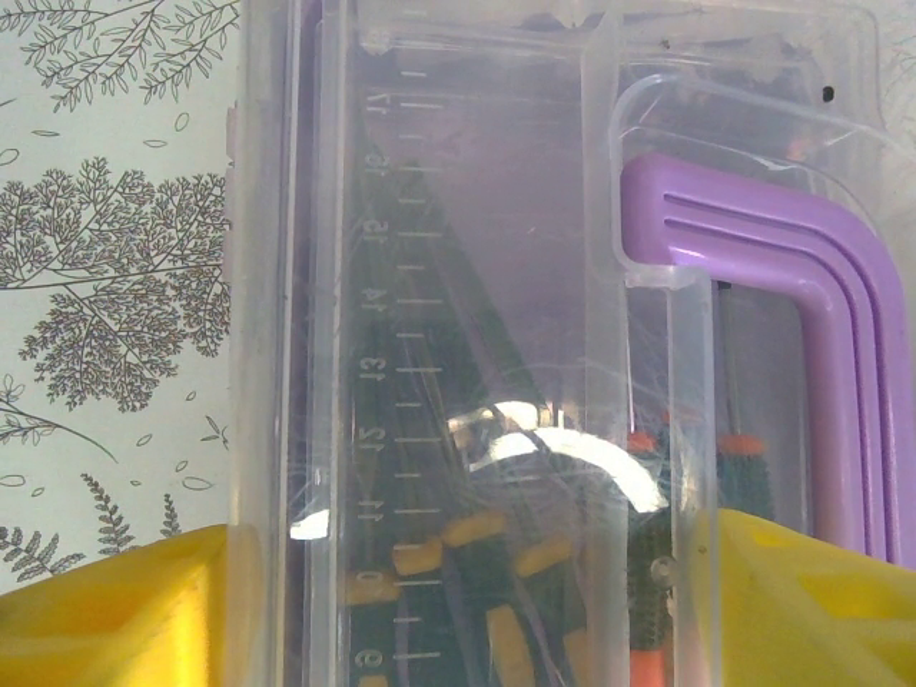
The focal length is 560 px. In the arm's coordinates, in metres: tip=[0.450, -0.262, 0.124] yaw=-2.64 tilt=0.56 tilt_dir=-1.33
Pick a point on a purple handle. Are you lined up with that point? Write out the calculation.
Purple handle: pixel (754, 235)
Where the gripper would land: (422, 464)
Offset right in the image ≈ 0.069 m
Offset up in the image ≈ 0.061 m
Image right, in the arm's axes = (cos(yaw), sin(yaw)) = (cos(-2.64), sin(-2.64)) = (-0.877, -0.481)
Image up, in the arm's axes = (-sin(yaw), cos(yaw)) = (0.481, -0.877)
Move = offset right × image right + offset up × image up = 0.069 × (-0.877, -0.481) + 0.061 × (0.481, -0.877) = (-0.031, -0.087) m
Goal = tip + move = (0.450, -0.262) + (-0.031, -0.087) = (0.419, -0.349) m
Length of the move = √((-0.031)² + (-0.087)²) = 0.092 m
Lined up (within 0.02 m)? 0.092 ≥ 0.02, so no
